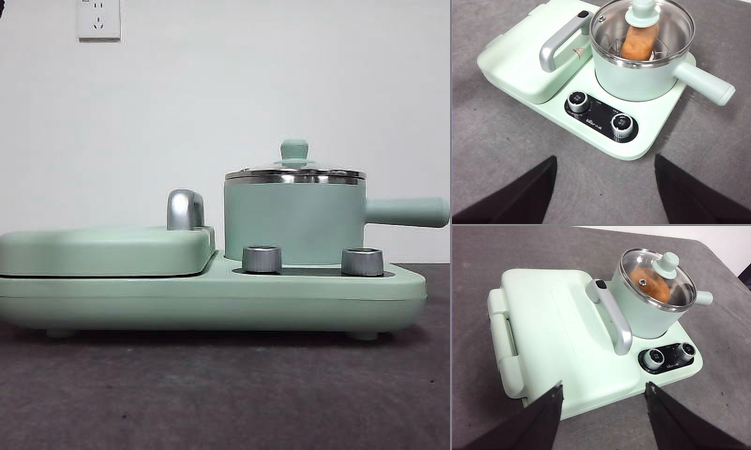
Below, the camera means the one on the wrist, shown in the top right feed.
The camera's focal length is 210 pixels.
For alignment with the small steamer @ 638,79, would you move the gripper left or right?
I'd say right.
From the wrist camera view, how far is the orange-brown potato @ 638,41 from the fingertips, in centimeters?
24.3 centimeters in a straight line.
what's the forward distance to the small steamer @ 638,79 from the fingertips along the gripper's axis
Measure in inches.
7.8 inches along the approach axis.
